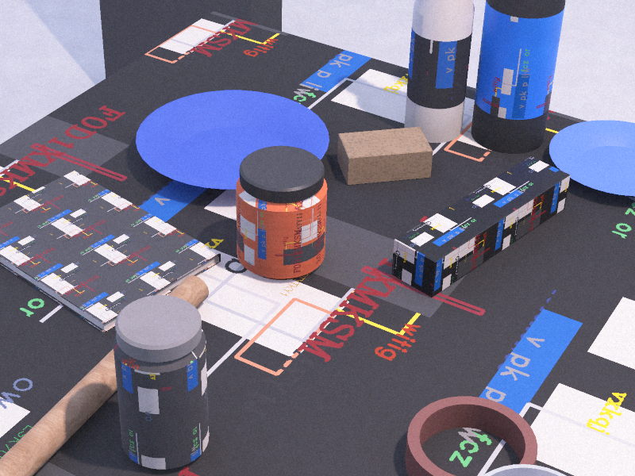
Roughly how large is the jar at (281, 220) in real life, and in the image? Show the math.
True size ≈ 11.5 cm
Edge pixels: (281, 146), (281, 279)
Size in the image = 279 − 146 = 133 px
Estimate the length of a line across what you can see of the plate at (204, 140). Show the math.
True size ≈ 19.0 cm
Edge pixels: (136, 140), (329, 140)
Size in the image = 329 − 136 = 193 px
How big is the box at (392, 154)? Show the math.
True size ≈ 9.4 cm
Edge pixels: (337, 159), (432, 151)
Size in the image = √((432 − 337)² + (159 − 151)²) = 95 px
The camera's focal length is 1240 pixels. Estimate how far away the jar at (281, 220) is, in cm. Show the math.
Depth = focal length × true size ÷ size in the image = 1240 × 11.5 ÷ 133 = 107.2 cm
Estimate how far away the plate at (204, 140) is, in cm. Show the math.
Depth = focal length × true size ÷ size in the image = 1240 × 19.0 ÷ 193 = 122.1 cm
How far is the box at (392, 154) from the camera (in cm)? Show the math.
Depth = focal length × true size ÷ size in the image = 1240 × 9.4 ÷ 95 = 122.7 cm
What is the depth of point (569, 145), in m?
1.257
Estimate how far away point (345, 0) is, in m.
3.388
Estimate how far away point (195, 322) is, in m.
0.846
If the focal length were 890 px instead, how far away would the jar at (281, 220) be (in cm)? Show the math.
Depth = focal length × true size ÷ size in the image = 890 × 11.5 ÷ 133 = 77.0 cm
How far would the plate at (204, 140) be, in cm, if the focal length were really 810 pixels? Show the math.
Depth = focal length × true size ÷ size in the image = 810 × 19.0 ÷ 193 = 79.7 cm
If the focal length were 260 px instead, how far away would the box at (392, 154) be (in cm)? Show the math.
Depth = focal length × true size ÷ size in the image = 260 × 9.4 ÷ 95 = 25.7 cm
